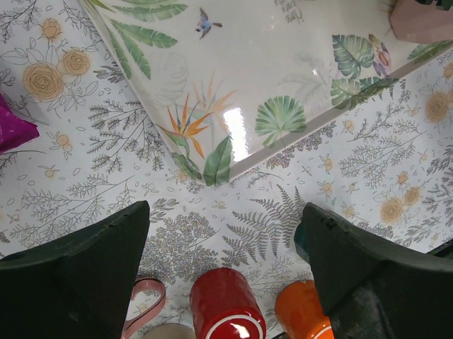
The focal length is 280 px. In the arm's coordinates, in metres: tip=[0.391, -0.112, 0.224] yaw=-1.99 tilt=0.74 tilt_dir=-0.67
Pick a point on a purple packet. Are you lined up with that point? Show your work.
Purple packet: pixel (16, 131)
Going straight down, the gripper lands at: (189, 163)
Gap right in the picture: about -0.174 m
Gap up in the picture: about 0.039 m
Picture right, in the arm's axes = (cos(yaw), sin(yaw)) = (cos(-1.99), sin(-1.99)) = (-0.407, -0.913)
Picture up, in the arm's axes = (-sin(yaw), cos(yaw)) = (0.913, -0.407)
Move = gap right * picture right + gap up * picture up = -0.174 * (-0.407, -0.913) + 0.039 * (0.913, -0.407) = (0.106, 0.143) m
New position = tip + move = (0.391, -0.112) + (0.106, 0.143) = (0.497, 0.031) m
Distance to move = sqrt(0.106^2 + 0.143^2) = 0.178 m
Lined up (within 0.02 m)? 0.178 >= 0.02, so no
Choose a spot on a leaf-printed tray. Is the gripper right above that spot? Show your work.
Leaf-printed tray: pixel (235, 78)
Going straight down, the gripper lands at: (189, 163)
Gap right in the picture: about 0.057 m
Gap up in the picture: about 0.104 m
Picture right, in the arm's axes = (cos(yaw), sin(yaw)) = (cos(-1.99), sin(-1.99)) = (-0.407, -0.913)
Picture up, in the arm's axes = (-sin(yaw), cos(yaw)) = (0.913, -0.407)
Move = gap right * picture right + gap up * picture up = 0.057 * (-0.407, -0.913) + 0.104 * (0.913, -0.407) = (0.072, -0.094) m
New position = tip + move = (0.391, -0.112) + (0.072, -0.094) = (0.463, -0.206) m
Distance to move = sqrt(0.072^2 + (-0.094)^2) = 0.118 m
Lined up (within 0.02 m)? 0.118 >= 0.02, so no
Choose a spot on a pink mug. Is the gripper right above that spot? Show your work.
Pink mug: pixel (145, 284)
Going straight down, the gripper lands at: (189, 163)
Gap right in the picture: about -0.059 m
Gap up in the picture: about -0.157 m
Picture right, in the arm's axes = (cos(yaw), sin(yaw)) = (cos(-1.99), sin(-1.99)) = (-0.407, -0.913)
Picture up, in the arm's axes = (-sin(yaw), cos(yaw)) = (0.913, -0.407)
Move = gap right * picture right + gap up * picture up = -0.059 * (-0.407, -0.913) + (-0.157) * (0.913, -0.407) = (-0.119, 0.118) m
New position = tip + move = (0.391, -0.112) + (-0.119, 0.118) = (0.272, 0.006) m
Distance to move = sqrt((-0.119)^2 + 0.118^2) = 0.168 m
Lined up (within 0.02 m)? 0.168 >= 0.02, so no
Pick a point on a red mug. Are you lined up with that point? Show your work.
Red mug: pixel (227, 313)
Going straight down, the gripper lands at: (189, 163)
Gap right in the picture: about 0.033 m
Gap up in the picture: about -0.164 m
Picture right, in the arm's axes = (cos(yaw), sin(yaw)) = (cos(-1.99), sin(-1.99)) = (-0.407, -0.913)
Picture up, in the arm's axes = (-sin(yaw), cos(yaw)) = (0.913, -0.407)
Move = gap right * picture right + gap up * picture up = 0.033 * (-0.407, -0.913) + (-0.164) * (0.913, -0.407) = (-0.163, 0.037) m
New position = tip + move = (0.391, -0.112) + (-0.163, 0.037) = (0.228, -0.075) m
Distance to move = sqrt((-0.163)^2 + 0.037^2) = 0.167 m
Lined up (within 0.02 m)? 0.167 >= 0.02, so no
